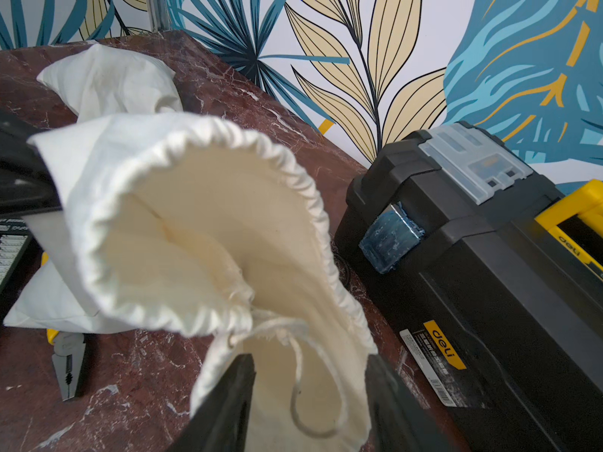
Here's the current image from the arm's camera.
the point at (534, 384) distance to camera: 20.2 centimetres.
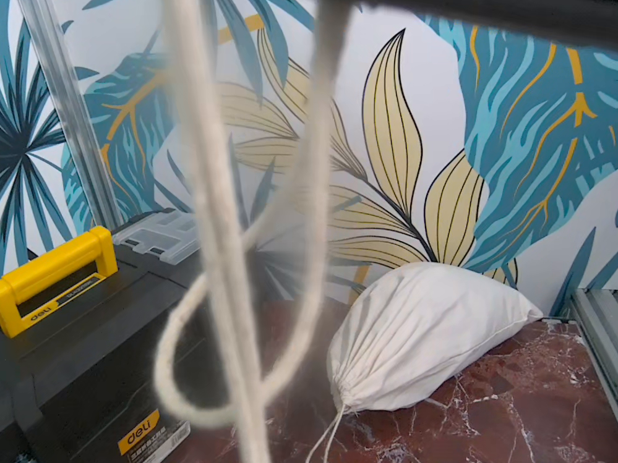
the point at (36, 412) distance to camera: 27.8 centimetres.
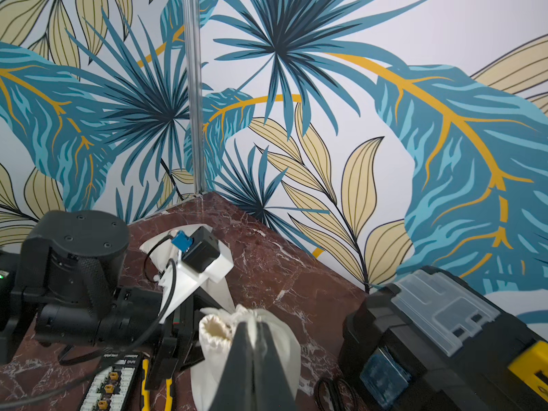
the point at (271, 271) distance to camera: 61.0 centimetres.
